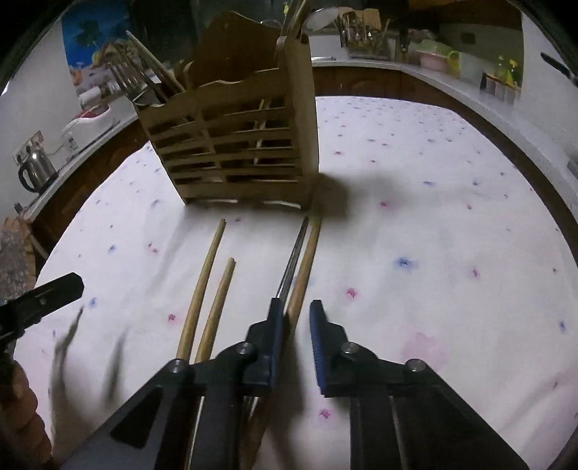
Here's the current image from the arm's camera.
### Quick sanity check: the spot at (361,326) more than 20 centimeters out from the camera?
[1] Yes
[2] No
[2] No

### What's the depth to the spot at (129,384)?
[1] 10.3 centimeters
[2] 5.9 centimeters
[1] 10.3 centimeters

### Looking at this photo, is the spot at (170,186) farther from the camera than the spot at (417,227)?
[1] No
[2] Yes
[2] Yes

